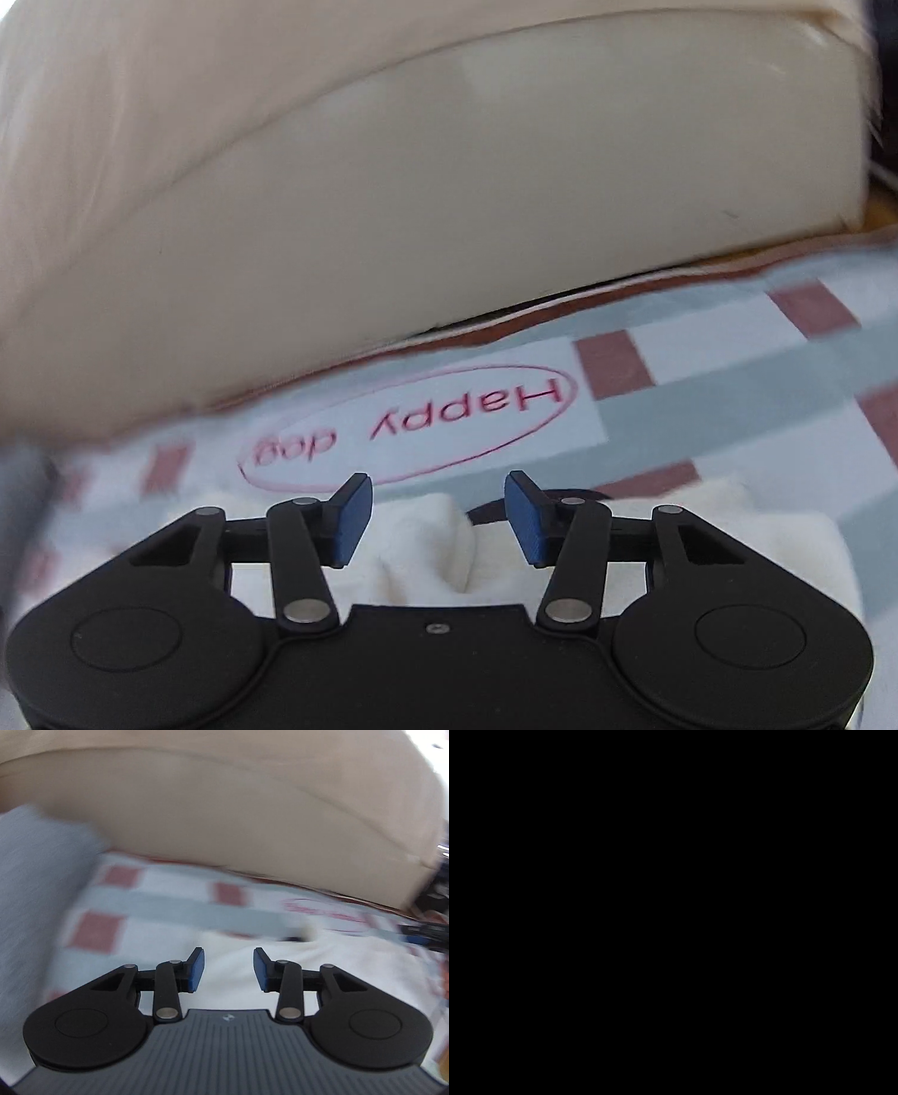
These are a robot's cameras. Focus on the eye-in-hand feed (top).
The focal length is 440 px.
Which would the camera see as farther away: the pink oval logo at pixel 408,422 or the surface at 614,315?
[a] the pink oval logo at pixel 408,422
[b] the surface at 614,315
b

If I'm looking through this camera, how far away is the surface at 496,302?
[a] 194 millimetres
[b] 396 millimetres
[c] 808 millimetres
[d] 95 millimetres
b

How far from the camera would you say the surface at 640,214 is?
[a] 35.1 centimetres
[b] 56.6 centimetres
a

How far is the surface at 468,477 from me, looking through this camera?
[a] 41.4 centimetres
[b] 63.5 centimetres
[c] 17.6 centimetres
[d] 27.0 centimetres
d

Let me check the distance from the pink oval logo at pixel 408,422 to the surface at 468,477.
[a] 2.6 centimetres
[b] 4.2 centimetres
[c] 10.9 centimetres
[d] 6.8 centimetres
d

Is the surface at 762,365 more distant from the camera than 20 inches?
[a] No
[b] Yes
a

